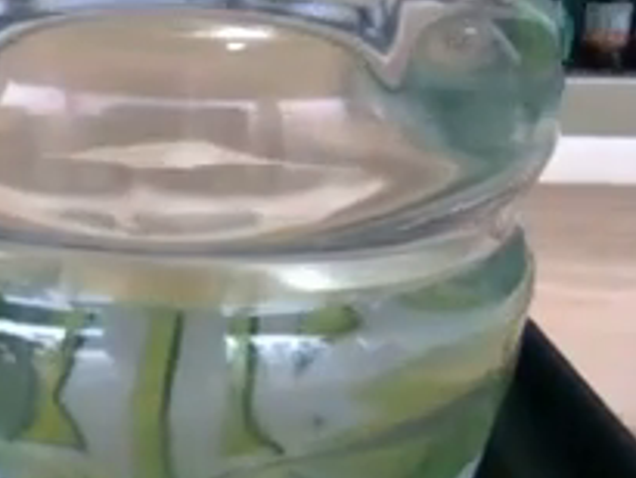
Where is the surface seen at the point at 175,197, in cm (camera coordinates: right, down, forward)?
(-1.0, -0.3, 7.2)

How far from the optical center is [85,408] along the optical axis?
70 mm

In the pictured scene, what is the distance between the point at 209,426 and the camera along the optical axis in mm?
72

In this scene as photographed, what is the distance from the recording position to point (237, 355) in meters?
0.071

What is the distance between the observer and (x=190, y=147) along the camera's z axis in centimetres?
7.4

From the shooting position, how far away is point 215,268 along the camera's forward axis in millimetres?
71

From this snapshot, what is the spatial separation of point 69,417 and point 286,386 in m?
0.015

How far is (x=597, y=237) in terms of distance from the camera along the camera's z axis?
55.8 centimetres

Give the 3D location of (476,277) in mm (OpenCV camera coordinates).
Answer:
(11, 3, 83)

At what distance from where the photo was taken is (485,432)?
0.090m

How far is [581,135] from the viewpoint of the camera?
0.439 meters

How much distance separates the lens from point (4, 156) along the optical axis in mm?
72

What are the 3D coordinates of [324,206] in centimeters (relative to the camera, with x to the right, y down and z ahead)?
(0.0, -0.2, 7.5)

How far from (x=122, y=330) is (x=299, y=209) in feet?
0.050
